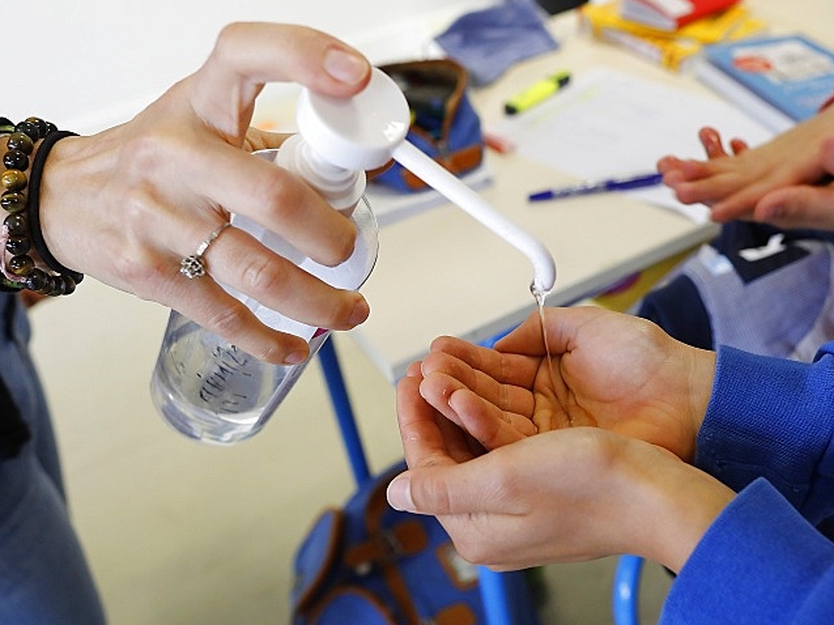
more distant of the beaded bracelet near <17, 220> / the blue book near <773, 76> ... The blue book
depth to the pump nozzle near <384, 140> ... 37.7 cm
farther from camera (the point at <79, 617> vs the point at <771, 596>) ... The point at <79, 617>
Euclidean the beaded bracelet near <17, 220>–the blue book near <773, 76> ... 74.9 cm
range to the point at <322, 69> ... 36.7 cm
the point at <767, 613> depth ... 38.4 cm
